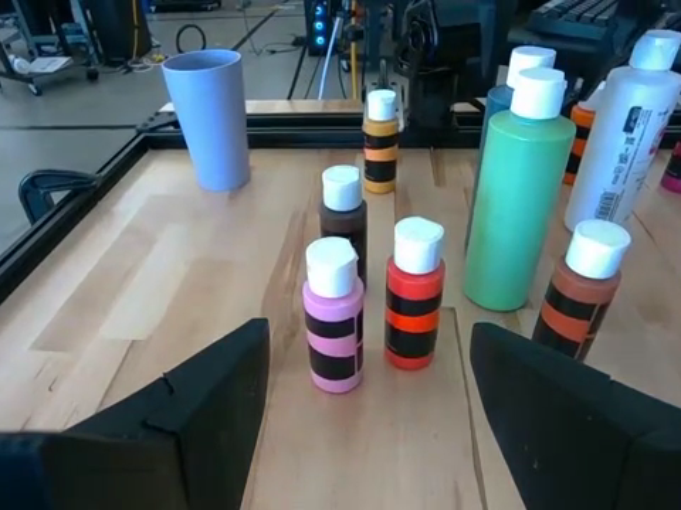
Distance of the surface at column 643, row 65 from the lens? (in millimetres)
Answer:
Approx. 329 mm.
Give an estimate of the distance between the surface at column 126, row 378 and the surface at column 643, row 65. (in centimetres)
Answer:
Approx. 42 cm.
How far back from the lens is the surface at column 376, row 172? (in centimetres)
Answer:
Approx. 47 cm.
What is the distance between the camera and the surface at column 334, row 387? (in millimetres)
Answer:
Approx. 282 mm.
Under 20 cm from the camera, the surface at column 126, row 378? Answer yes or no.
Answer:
No.
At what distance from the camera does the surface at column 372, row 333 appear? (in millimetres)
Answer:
Approx. 326 mm.
